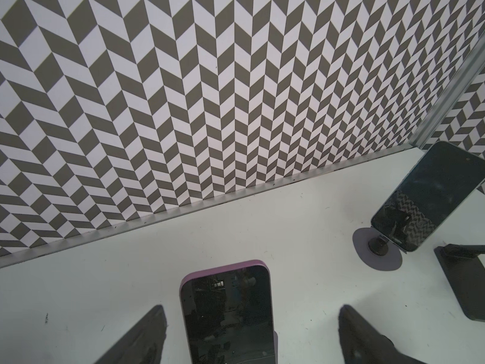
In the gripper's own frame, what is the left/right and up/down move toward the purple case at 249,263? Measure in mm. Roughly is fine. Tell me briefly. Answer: The gripper should go 2 mm right and 28 mm down.
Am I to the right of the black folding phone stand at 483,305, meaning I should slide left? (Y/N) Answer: N.
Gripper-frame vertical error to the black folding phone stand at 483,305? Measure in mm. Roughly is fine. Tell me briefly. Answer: Move 191 mm down.
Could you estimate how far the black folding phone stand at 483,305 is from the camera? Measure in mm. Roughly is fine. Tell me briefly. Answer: Maybe 316 mm.
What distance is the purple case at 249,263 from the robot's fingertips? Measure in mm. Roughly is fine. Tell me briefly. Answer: I'd put it at 69 mm.
